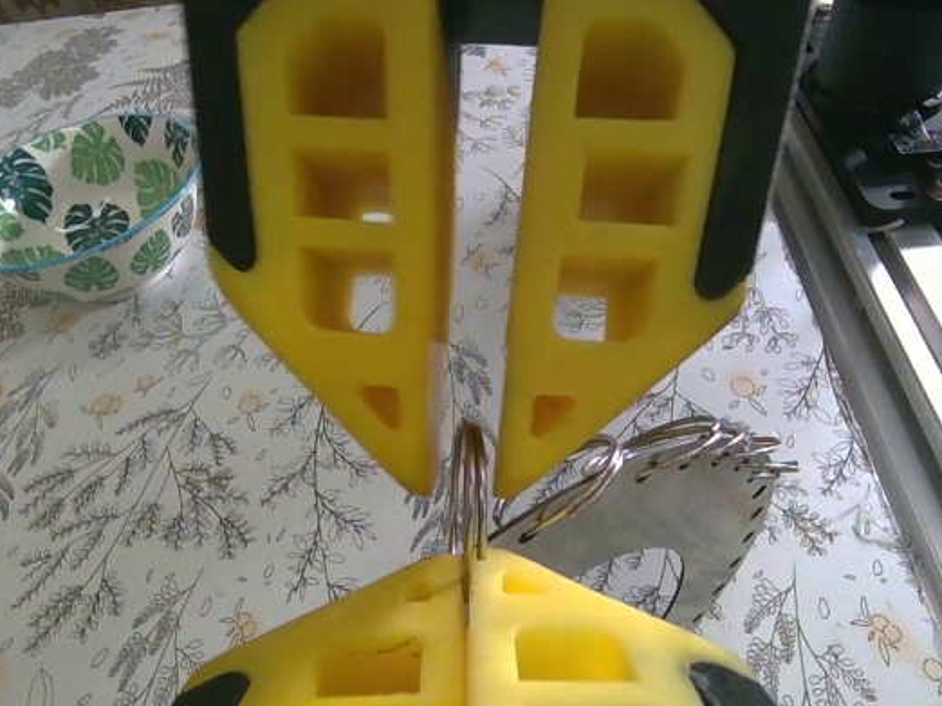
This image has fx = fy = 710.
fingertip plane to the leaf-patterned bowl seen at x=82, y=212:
0.30 m
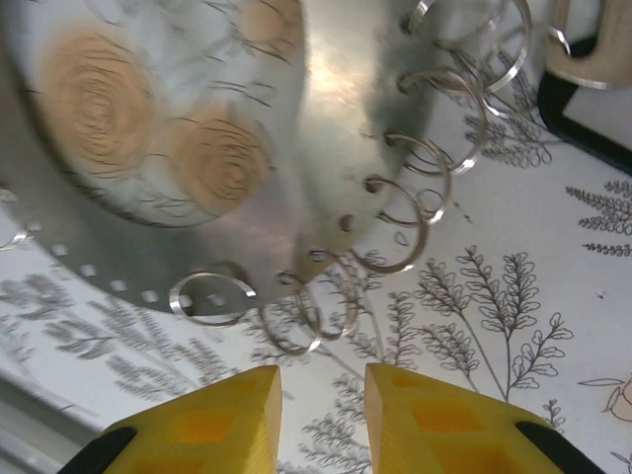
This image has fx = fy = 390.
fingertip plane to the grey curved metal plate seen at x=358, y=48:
0.03 m
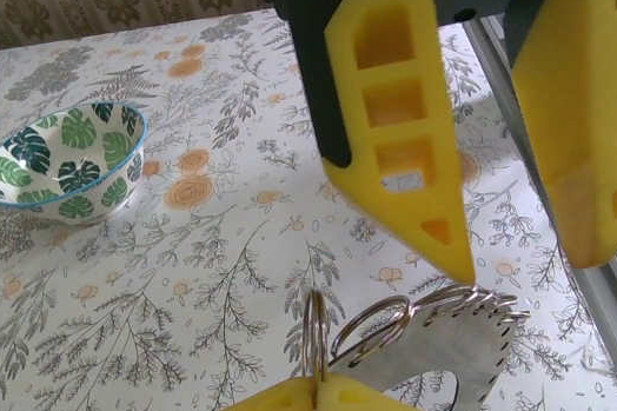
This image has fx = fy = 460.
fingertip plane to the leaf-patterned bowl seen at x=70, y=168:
0.30 m
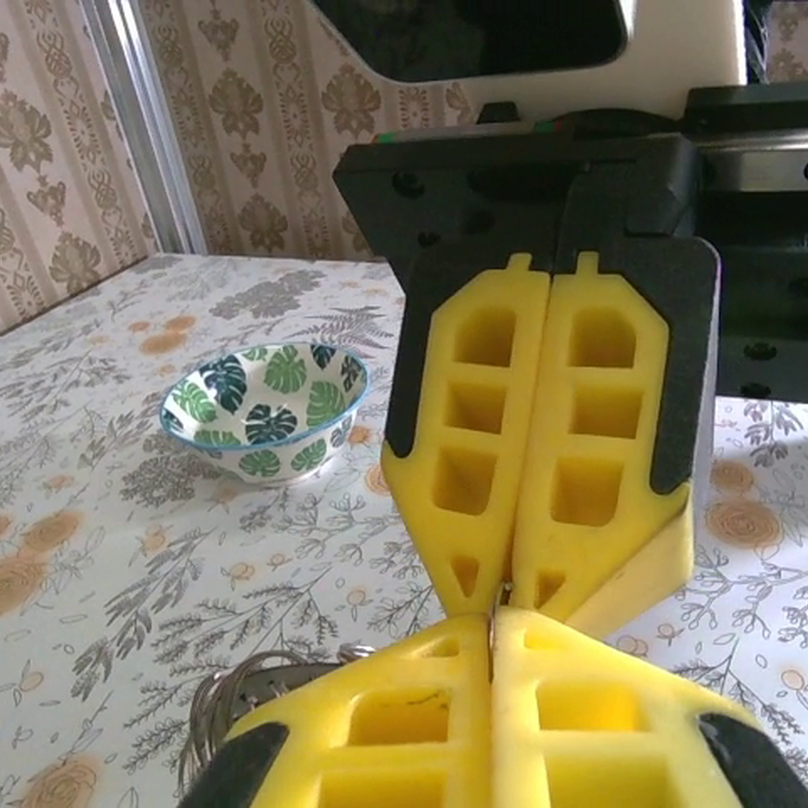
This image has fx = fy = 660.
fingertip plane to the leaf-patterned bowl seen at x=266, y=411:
0.33 m
